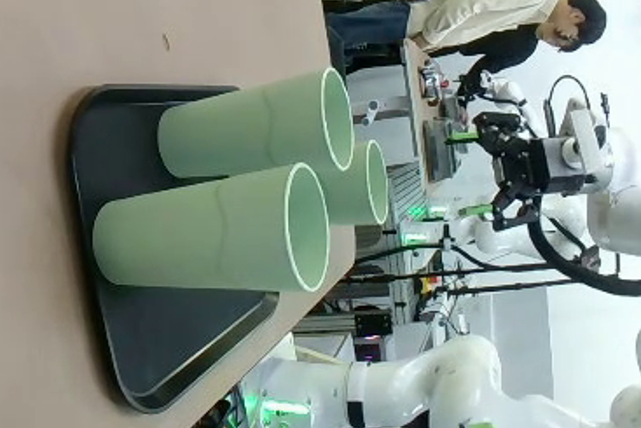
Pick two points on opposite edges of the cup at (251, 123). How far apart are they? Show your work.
Real span: about 15.9 cm
Endpoints: (160, 129), (350, 117)
Apparent span = sqrt((350 - 160)^2 + (129 - 117)^2) = 190 px
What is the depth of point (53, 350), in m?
0.402
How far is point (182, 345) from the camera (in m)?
0.575
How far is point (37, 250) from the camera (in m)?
0.396
